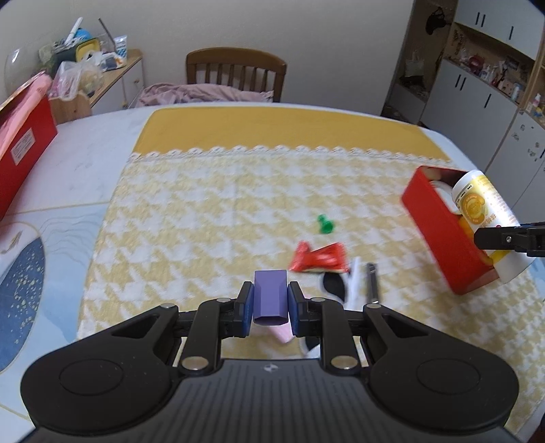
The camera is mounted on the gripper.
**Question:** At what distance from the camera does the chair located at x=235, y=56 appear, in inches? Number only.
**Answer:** 35.5

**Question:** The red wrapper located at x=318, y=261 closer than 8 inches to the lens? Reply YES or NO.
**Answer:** NO

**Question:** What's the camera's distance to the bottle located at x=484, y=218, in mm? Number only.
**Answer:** 167

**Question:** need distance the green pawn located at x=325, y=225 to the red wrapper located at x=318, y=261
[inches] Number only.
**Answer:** 2.3

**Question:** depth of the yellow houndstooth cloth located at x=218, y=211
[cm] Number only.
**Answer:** 30.4

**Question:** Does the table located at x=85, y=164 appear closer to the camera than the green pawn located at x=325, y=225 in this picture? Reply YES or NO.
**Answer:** NO

